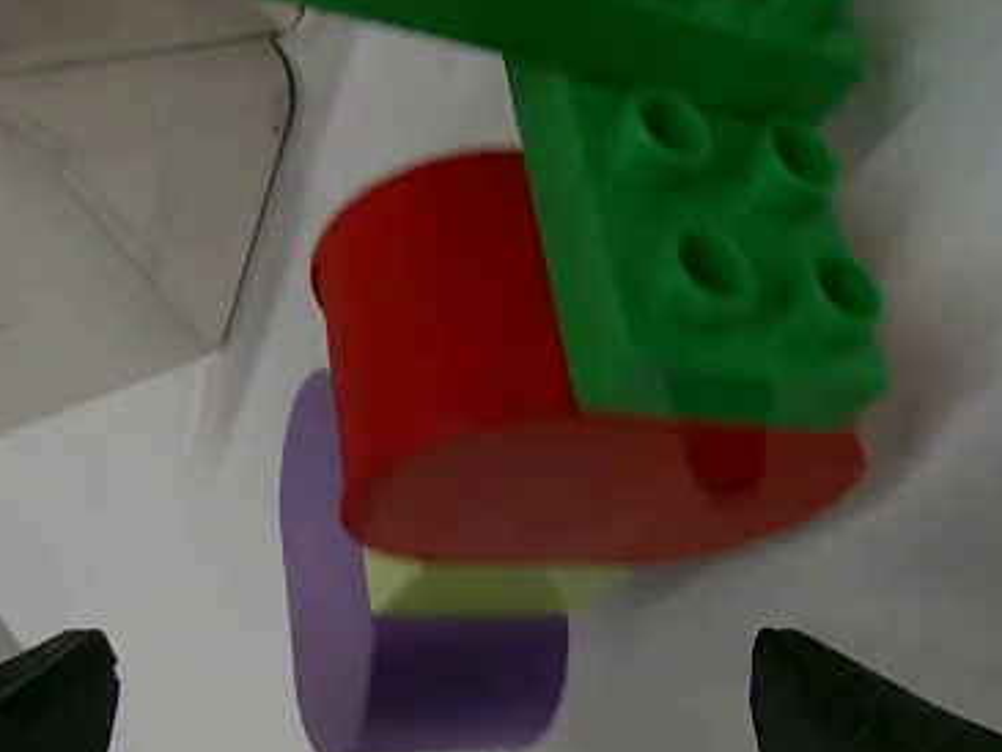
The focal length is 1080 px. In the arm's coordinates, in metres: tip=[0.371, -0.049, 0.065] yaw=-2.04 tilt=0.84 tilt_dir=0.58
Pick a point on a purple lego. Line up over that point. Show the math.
Purple lego: at (382, 684)
Spot straight below the gripper: (424, 653)
Error right in the image ≈ -0.001 m
Error up in the image ≈ -0.002 m
Image right, in the arm's axes = (cos(yaw), sin(yaw)) = (cos(-2.04), sin(-2.04)) = (-0.452, -0.892)
Image up, in the arm's axes = (-sin(yaw), cos(yaw)) = (0.892, -0.452)
Move = error right · image right + error up · image up = -0.001 · (-0.452, -0.892) + (-0.002) · (0.892, -0.452) = (-0.001, 0.002) m
New position = tip + move = (0.371, -0.049) + (-0.001, 0.002) = (0.370, -0.047) m
Length of the move = √((-0.001)² + 0.002²) = 0.002 m
Lined up before moving (within 0.02 m)? 0.002 < 0.02, so yes
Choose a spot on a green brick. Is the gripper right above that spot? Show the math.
Green brick: at (728, 12)
Spot straight below the gripper: (424, 653)
Error right in the image ≈ 0.033 m
Error up in the image ≈ 0.082 m
Image right, in the arm's axes = (cos(yaw), sin(yaw)) = (cos(-2.04), sin(-2.04)) = (-0.452, -0.892)
Image up, in the arm's axes = (-sin(yaw), cos(yaw)) = (0.892, -0.452)
Move = error right · image right + error up · image up = 0.033 · (-0.452, -0.892) + 0.082 · (0.892, -0.452) = (0.058, -0.067) m
New position = tip + move = (0.371, -0.049) + (0.058, -0.067) = (0.429, -0.116) m
Length of the move = √(0.058² + (-0.067)²) = 0.089 m
Lined up (within 0.02 m)? 0.089 ≥ 0.02, so no
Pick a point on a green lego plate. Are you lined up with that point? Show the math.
Green lego plate: at (712, 289)
Spot straight below the gripper: (424, 653)
Error right in the image ≈ 0.042 m
Error up in the image ≈ 0.061 m
Image right, in the arm's axes = (cos(yaw), sin(yaw)) = (cos(-2.04), sin(-2.04)) = (-0.452, -0.892)
Image up, in the arm's axes = (-sin(yaw), cos(yaw)) = (0.892, -0.452)
Move = error right · image right + error up · image up = 0.042 · (-0.452, -0.892) + 0.061 · (0.892, -0.452) = (0.035, -0.065) m
New position = tip + move = (0.371, -0.049) + (0.035, -0.065) = (0.406, -0.114) m
Length of the move = √(0.035² + (-0.065)²) = 0.074 m
Lined up (within 0.02 m)? 0.074 ≥ 0.02, so no
